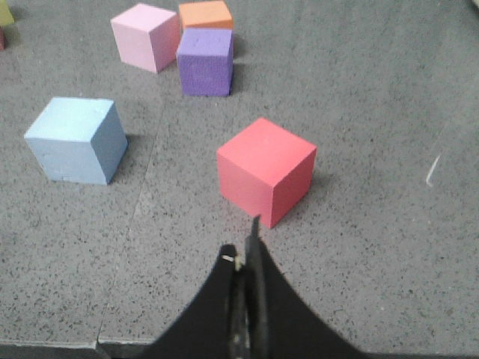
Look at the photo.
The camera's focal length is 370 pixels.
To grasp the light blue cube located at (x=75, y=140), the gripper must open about 3.7in.
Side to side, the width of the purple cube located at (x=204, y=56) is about 2.5in.
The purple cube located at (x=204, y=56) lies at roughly 16.4in from the camera.
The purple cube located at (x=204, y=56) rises 2.3in from the countertop.
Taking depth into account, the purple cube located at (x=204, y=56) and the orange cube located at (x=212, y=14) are 3.8in apart.
